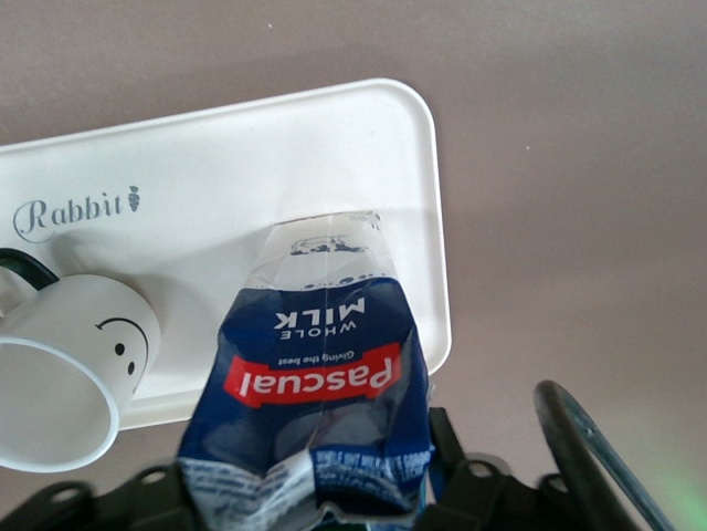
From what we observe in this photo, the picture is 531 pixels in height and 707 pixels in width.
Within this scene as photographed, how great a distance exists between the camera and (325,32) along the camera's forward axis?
0.799 feet

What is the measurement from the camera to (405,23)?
0.802ft

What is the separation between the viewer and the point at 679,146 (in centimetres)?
28.3

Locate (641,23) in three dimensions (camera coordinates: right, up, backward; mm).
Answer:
(169, 144, -251)

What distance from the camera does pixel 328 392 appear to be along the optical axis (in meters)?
0.12

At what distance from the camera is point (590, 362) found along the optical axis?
13.95 inches

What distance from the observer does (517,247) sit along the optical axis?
30.7 cm

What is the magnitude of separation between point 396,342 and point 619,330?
11.14 inches

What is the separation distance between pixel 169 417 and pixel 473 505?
310 millimetres

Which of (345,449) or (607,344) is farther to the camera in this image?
(607,344)

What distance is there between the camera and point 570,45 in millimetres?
254

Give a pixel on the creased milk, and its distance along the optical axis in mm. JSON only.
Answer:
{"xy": [315, 376], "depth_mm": 131}

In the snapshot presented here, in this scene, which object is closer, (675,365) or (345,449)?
(345,449)

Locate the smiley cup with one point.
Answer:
[83, 371]

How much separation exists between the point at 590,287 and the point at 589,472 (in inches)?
10.48

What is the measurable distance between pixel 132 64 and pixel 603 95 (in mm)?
286

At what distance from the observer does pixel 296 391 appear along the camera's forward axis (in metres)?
0.13

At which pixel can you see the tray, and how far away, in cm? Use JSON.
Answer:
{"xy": [221, 166], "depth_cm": 26.8}

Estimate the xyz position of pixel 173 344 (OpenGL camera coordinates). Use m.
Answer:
(-0.136, -0.058, -0.319)

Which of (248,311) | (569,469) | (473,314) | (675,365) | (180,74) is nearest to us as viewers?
(569,469)
